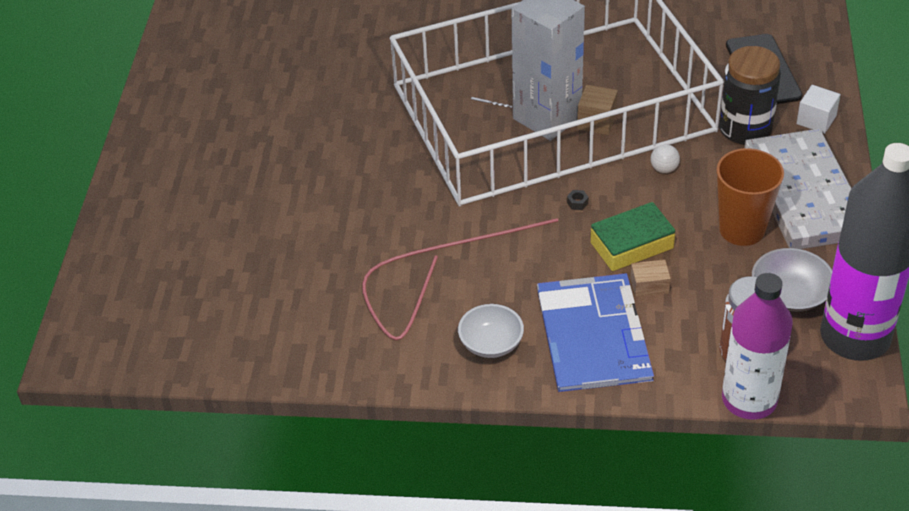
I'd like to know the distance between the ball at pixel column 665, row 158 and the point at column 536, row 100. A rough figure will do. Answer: 20 centimeters.
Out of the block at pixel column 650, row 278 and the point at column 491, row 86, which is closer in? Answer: The block at pixel column 650, row 278.
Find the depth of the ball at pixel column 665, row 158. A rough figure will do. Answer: 208 centimeters.
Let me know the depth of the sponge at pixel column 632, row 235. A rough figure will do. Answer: 198 centimeters.
